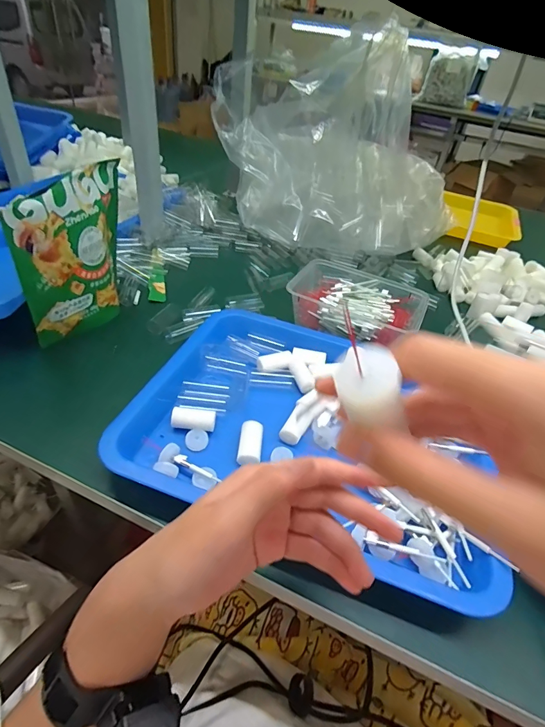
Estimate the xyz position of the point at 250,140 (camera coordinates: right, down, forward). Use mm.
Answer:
(-35, -355, 619)

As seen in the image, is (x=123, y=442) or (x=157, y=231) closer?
(x=123, y=442)

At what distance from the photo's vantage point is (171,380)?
1.304ft

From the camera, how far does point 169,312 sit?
50.9 cm

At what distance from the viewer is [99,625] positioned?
8.42 inches

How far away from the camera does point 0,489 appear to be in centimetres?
75.3

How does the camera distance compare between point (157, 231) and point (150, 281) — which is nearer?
point (150, 281)

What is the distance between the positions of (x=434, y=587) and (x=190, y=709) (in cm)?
28.0

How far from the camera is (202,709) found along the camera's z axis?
1.225 ft

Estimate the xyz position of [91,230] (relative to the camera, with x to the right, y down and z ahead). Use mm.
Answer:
(-199, -146, 428)

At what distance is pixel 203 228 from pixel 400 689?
2.385 feet

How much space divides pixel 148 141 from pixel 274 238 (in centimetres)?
24.3

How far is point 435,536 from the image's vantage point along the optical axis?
303mm

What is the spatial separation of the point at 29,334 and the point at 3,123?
0.522 m

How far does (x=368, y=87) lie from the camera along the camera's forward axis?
0.664m

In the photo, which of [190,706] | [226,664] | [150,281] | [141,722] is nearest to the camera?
[141,722]

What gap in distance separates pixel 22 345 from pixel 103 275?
0.120 metres

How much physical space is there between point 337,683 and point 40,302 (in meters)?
0.527

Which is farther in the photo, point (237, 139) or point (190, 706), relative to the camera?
point (237, 139)

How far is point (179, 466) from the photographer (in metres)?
0.337

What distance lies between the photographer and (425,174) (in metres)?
0.664

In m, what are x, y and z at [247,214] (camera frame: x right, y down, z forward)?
(-0.044, -0.258, 0.673)

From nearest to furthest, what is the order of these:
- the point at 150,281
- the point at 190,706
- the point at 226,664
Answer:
the point at 190,706 < the point at 226,664 < the point at 150,281
